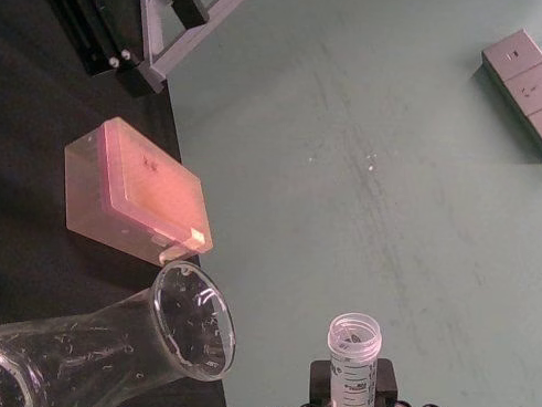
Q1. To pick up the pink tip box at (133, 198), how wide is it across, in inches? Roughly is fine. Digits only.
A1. 4

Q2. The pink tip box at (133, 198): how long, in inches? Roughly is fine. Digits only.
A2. 5

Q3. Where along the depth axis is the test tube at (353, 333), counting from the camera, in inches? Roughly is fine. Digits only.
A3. 6

